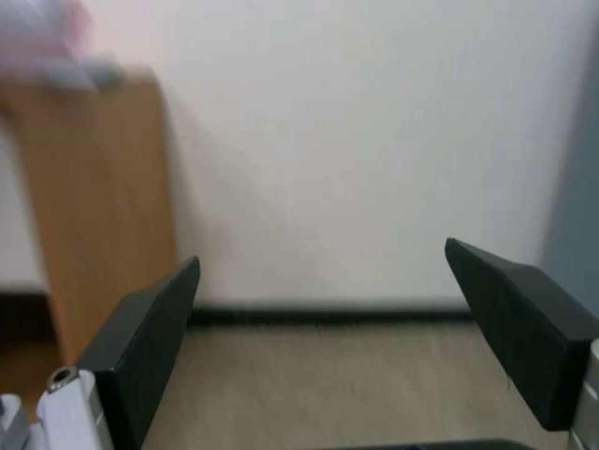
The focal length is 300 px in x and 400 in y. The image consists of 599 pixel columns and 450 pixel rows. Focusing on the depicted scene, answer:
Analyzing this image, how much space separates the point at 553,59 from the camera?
0.588 meters

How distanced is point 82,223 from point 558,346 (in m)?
0.442

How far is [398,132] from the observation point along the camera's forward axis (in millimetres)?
621

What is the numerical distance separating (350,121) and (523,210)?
0.424 metres

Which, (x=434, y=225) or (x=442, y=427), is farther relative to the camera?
(x=434, y=225)

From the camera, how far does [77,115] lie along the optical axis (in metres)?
0.356

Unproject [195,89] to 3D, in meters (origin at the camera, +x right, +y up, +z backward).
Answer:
(-0.205, 0.203, -0.589)

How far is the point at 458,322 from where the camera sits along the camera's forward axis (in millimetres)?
747

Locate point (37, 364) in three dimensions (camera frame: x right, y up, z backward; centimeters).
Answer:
(-48.2, -18.8, -54.8)

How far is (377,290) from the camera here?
0.719m

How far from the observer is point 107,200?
41.5 centimetres

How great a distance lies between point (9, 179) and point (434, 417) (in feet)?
2.240

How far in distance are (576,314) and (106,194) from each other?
1.572ft

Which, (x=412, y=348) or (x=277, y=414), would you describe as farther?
(x=412, y=348)

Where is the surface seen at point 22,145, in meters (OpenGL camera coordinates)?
(-0.273, 0.060, -0.293)

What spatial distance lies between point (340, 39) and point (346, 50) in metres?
0.019

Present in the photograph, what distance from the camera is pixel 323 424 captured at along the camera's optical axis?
0.556 meters

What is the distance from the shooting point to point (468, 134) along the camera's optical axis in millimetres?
624

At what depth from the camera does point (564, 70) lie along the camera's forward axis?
59.4 cm

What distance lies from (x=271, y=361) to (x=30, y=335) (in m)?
0.490
